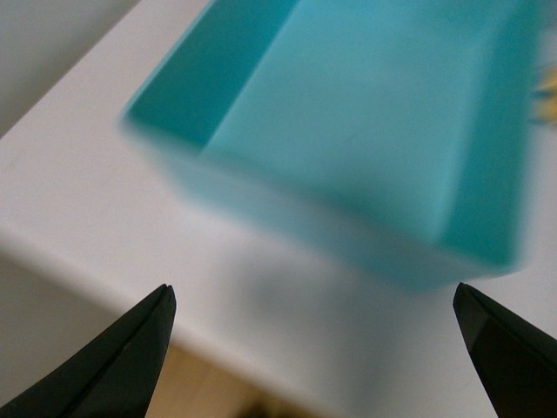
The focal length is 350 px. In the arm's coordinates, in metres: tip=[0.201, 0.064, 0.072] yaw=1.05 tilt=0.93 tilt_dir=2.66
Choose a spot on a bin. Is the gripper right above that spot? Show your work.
Bin: at (365, 114)
Going straight down, the gripper lands at: (298, 333)
Offset right in the image: about 0.066 m
Offset up in the image: about 0.200 m
Image right, in the arm's axes = (cos(yaw), sin(yaw)) = (cos(1.05), sin(1.05)) = (0.498, 0.867)
Image up, in the arm's axes = (-sin(yaw), cos(yaw)) = (-0.867, 0.498)
Move = offset right * image right + offset up * image up = 0.066 * (0.498, 0.867) + 0.200 * (-0.867, 0.498) = (-0.141, 0.157) m
New position = tip + move = (0.201, 0.064) + (-0.141, 0.157) = (0.060, 0.221) m
Length of the move = sqrt((-0.141)^2 + 0.157^2) = 0.211 m
Lined up (within 0.02 m)? 0.211 >= 0.02, so no
